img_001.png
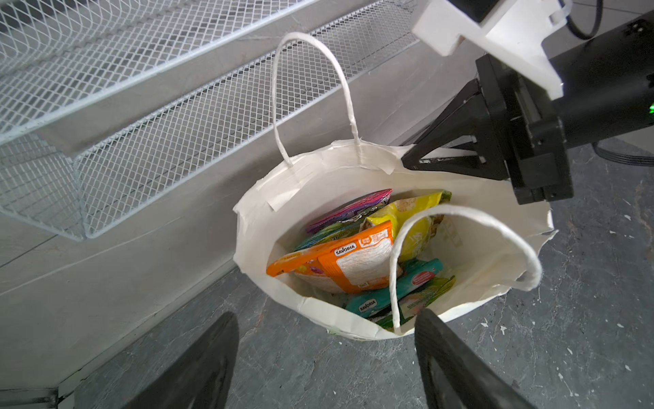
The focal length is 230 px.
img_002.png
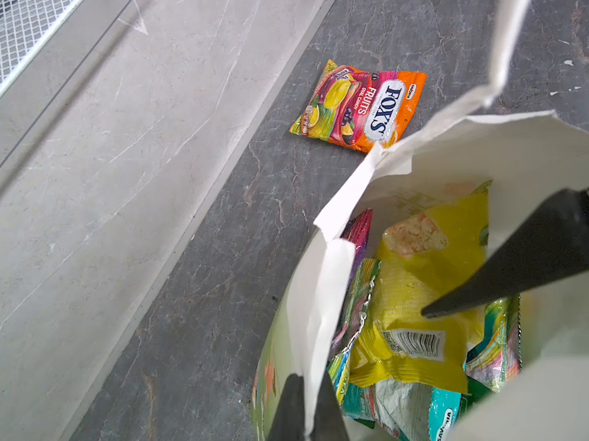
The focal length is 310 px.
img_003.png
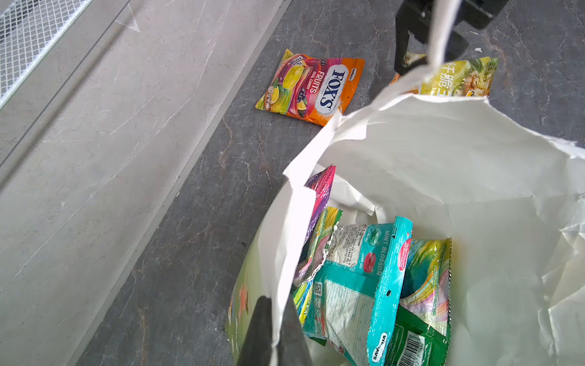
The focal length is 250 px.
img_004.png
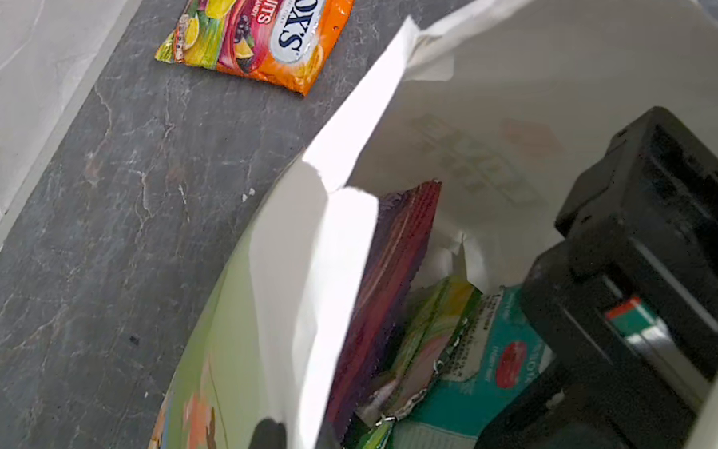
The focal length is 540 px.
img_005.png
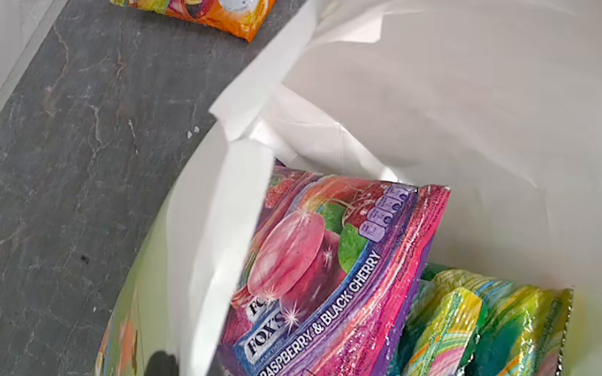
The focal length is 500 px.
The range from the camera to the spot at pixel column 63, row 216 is 408 millimeters.
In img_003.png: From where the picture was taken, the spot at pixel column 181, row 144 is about 474 millimeters away.
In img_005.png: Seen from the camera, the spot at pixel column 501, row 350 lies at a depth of 231 millimeters.
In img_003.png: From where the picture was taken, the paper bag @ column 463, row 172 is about 197 millimeters away.
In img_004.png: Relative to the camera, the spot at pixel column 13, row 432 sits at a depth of 395 millimeters.
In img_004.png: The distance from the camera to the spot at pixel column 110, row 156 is 457 millimeters.
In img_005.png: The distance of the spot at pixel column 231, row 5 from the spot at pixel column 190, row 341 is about 379 millimeters.
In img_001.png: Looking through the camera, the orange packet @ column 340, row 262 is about 224 millimeters away.
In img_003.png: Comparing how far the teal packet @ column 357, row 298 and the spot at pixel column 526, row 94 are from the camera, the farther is the spot at pixel column 526, row 94.
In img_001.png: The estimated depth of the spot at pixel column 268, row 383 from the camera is 351 millimeters.
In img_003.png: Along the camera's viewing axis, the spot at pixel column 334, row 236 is 262 millimeters out.
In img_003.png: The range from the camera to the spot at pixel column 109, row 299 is 430 millimeters.
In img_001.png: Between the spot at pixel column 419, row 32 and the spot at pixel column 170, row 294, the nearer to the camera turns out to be the spot at pixel column 419, row 32.
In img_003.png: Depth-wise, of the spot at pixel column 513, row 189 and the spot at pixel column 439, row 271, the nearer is the spot at pixel column 513, row 189.
